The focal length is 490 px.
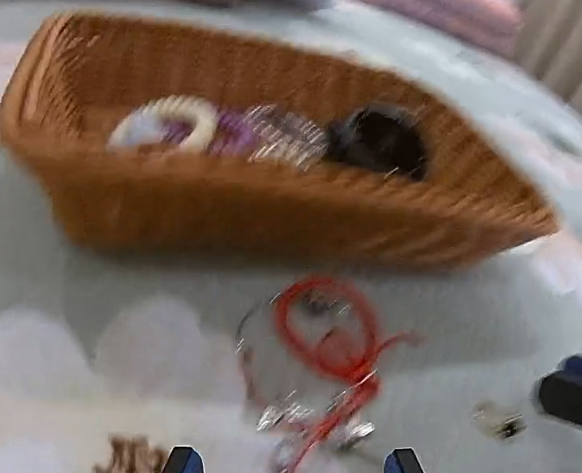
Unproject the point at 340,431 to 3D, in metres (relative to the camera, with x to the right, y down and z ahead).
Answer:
(0.018, 0.071, 0.169)

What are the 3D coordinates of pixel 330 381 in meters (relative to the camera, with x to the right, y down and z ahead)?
(0.016, 0.057, 0.188)

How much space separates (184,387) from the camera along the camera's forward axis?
16.4 centimetres

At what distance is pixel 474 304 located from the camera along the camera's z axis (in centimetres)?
26.3

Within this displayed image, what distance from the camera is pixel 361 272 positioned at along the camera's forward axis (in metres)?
0.247

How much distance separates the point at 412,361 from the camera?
0.686 feet

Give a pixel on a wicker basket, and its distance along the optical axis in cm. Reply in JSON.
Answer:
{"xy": [228, 210], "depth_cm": 18.6}

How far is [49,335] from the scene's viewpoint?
0.160m

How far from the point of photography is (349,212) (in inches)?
7.88

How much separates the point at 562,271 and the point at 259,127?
252 mm

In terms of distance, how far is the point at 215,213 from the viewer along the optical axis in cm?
18.7

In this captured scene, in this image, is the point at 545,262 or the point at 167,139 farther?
the point at 545,262

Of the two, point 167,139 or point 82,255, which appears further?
point 167,139

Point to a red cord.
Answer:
(324,330)

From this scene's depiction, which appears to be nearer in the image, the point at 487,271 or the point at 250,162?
the point at 250,162

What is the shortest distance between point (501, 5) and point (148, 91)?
1428 mm

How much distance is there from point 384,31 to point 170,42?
0.749m

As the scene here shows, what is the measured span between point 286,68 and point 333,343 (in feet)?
0.665

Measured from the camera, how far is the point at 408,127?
287 mm
